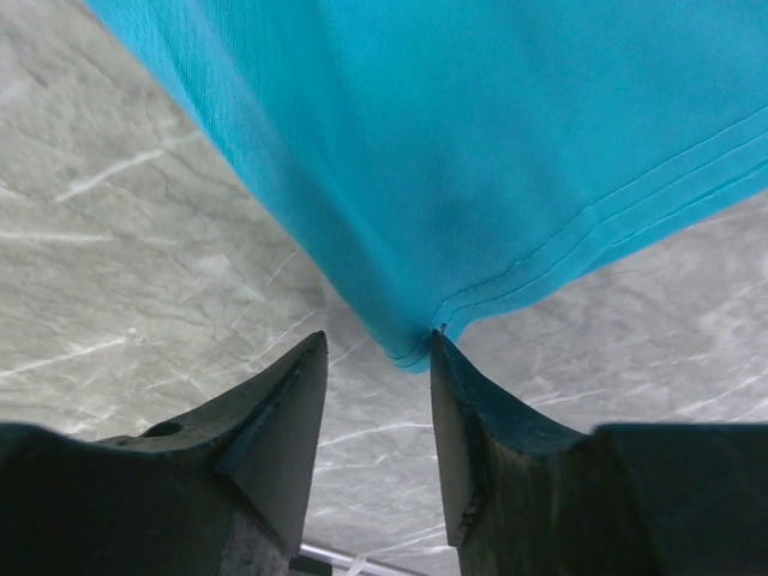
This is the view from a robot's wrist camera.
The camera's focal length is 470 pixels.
- I need the distance between the fingertips and the teal cloth at (462,155). In centimetres, please.
- 6.4 cm
